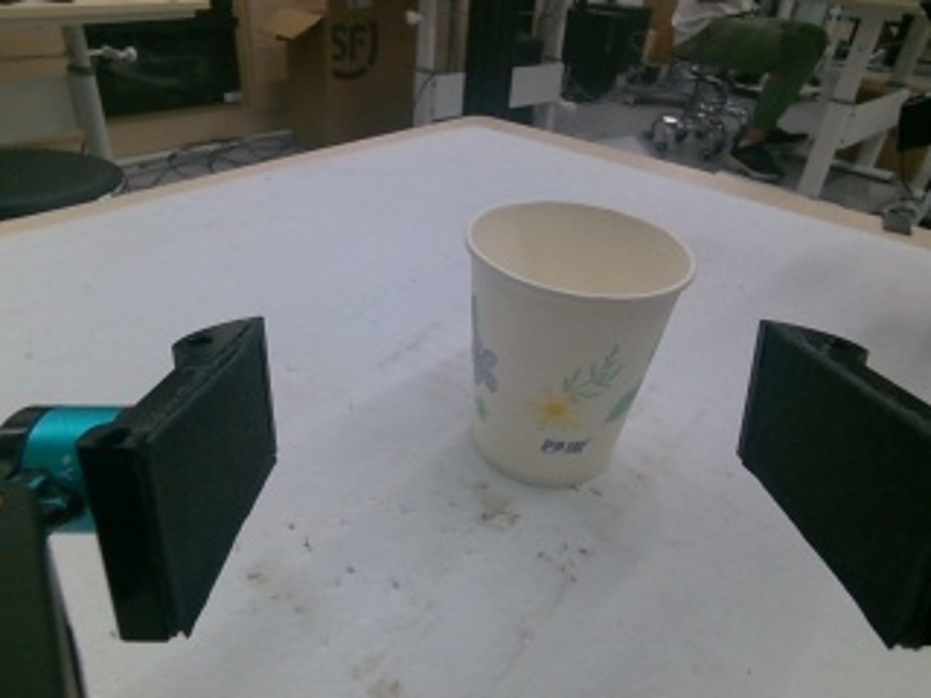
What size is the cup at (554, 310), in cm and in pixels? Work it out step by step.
True span ≈ 9.8 cm
Endpoints: (486, 461), (601, 210)
Span in pixels = sqrt((601 - 486)^2 + (461 - 210)^2) = 276 px
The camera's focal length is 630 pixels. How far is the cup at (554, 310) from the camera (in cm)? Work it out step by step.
Distance = focal length * true span / span in pixels = 630 * 9.8 / 276 = 22.4 cm
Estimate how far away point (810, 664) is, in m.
0.171
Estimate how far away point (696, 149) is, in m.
2.990
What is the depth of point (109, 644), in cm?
16.2
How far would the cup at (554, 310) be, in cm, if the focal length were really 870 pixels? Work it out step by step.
Distance = focal length * true span / span in pixels = 870 * 9.8 / 276 = 30.9 cm
